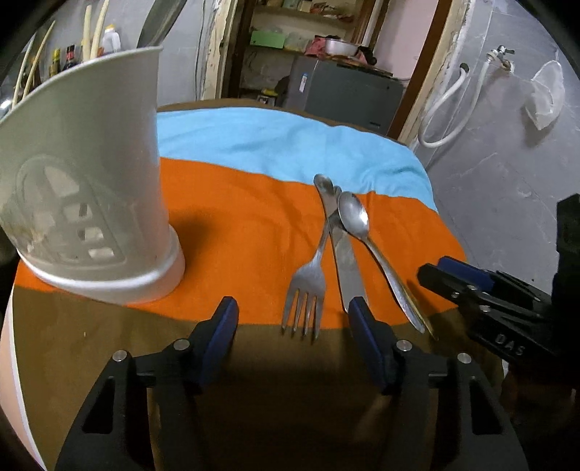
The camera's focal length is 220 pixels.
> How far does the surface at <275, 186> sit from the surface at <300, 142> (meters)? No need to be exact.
0.10
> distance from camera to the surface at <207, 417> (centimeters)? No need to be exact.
8
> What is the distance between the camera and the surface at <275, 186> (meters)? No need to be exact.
0.21
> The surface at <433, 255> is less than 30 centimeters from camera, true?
Yes
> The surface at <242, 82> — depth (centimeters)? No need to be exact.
144
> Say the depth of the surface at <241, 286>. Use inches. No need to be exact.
5
